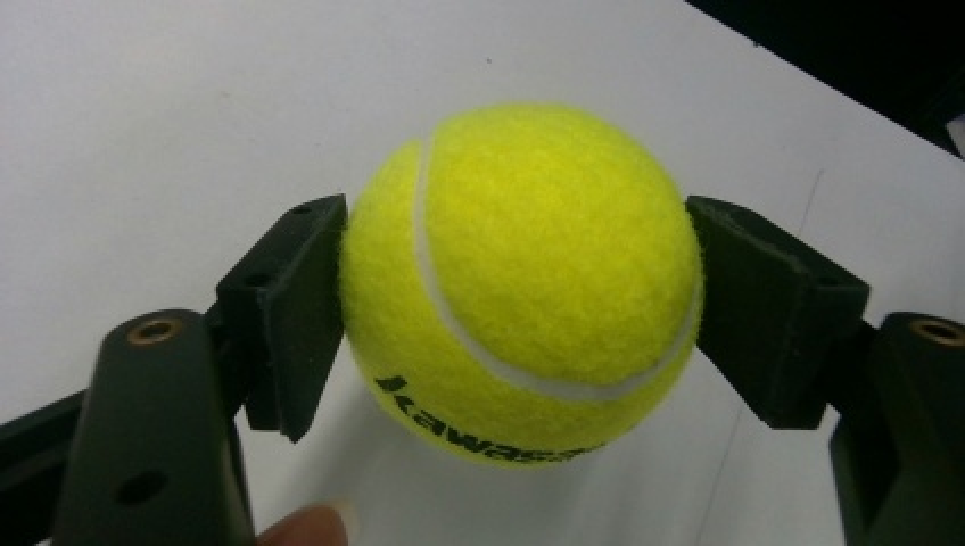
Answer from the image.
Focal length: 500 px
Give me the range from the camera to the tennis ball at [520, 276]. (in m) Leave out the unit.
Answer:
0.068
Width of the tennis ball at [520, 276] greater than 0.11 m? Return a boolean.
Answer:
False
